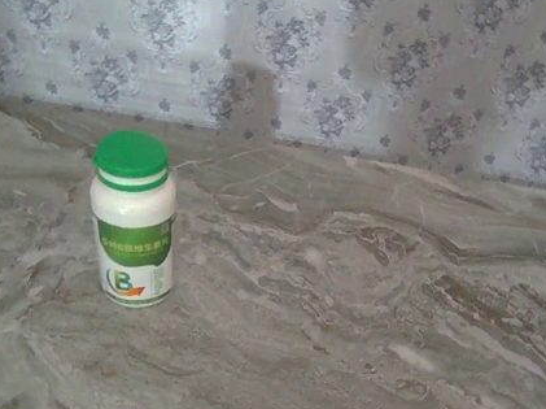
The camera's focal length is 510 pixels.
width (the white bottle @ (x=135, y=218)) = 0.046 m
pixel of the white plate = not in the image
